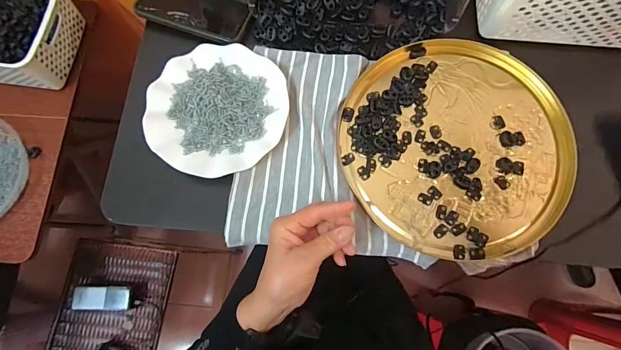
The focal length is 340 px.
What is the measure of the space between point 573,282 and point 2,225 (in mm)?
1584

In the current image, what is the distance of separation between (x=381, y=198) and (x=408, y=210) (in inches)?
1.44

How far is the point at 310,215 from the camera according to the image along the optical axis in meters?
0.360

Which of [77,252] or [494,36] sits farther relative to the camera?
[77,252]

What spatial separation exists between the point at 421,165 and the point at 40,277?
133.0 cm

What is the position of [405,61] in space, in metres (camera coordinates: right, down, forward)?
(0.134, -0.161, 0.486)

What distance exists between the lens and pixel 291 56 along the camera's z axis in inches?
19.03

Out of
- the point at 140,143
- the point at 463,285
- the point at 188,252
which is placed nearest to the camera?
the point at 140,143

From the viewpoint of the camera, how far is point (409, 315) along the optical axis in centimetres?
56.1

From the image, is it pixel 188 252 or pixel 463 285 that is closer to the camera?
pixel 188 252

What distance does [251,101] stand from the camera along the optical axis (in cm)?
46.0

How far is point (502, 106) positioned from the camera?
46.3cm

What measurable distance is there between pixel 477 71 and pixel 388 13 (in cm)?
15.8

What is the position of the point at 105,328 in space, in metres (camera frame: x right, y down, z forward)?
(-0.492, 0.369, 0.824)

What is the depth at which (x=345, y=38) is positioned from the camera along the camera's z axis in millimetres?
493

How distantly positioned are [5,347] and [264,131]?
91.7 centimetres

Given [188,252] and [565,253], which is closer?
[565,253]

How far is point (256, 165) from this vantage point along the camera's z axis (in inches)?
17.28

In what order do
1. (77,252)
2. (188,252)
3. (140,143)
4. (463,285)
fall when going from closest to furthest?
(140,143) < (77,252) < (188,252) < (463,285)

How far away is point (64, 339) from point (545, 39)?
1.100 metres

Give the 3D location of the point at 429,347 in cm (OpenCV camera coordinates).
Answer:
(18.8, 27.3, 54.4)

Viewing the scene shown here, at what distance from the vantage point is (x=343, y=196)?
0.441 m

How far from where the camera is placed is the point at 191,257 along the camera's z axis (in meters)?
1.040
